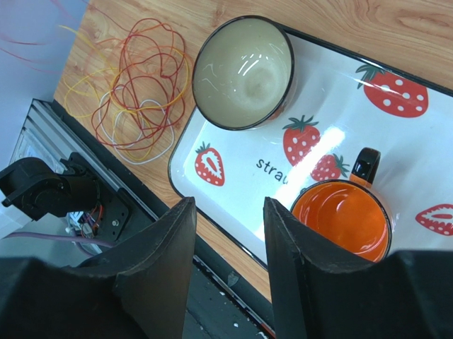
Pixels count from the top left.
<question>To approach the mug at [339, 207] from its side facing toward the gripper, should you come in from the left or right, in the camera's view?</question>
<answer>left</answer>
<question>To hold on to the mug at [339, 207] with a single half-width crop, which side should I cut away, right or left?</question>
<answer>left</answer>
